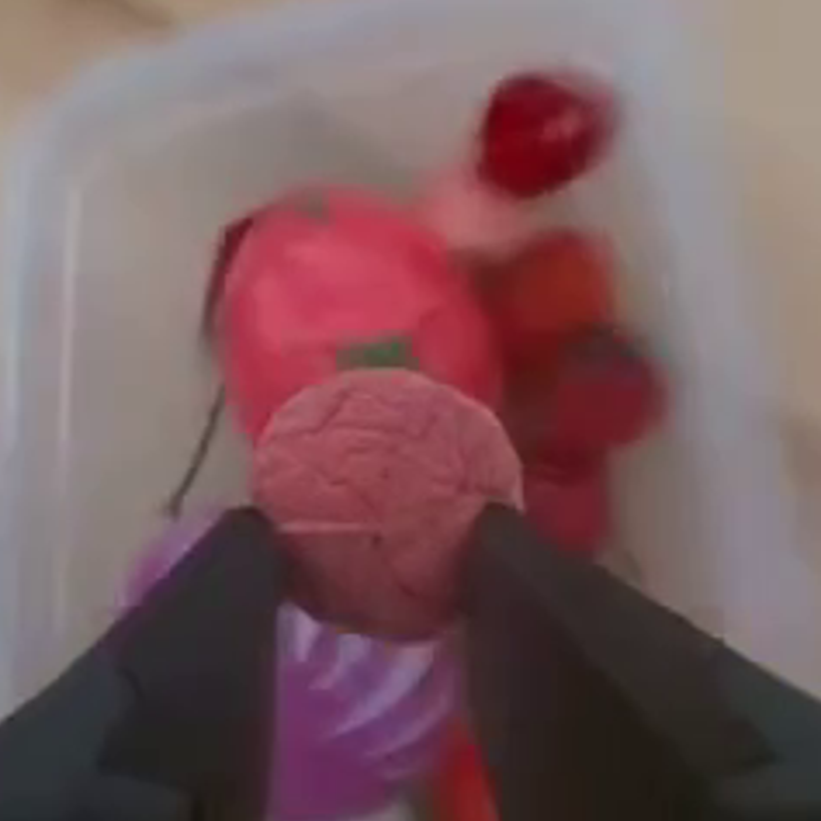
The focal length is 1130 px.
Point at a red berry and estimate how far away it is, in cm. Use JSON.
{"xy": [545, 122], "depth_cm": 18.7}
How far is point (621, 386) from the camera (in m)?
0.173
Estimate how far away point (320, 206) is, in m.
0.199
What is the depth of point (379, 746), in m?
0.161
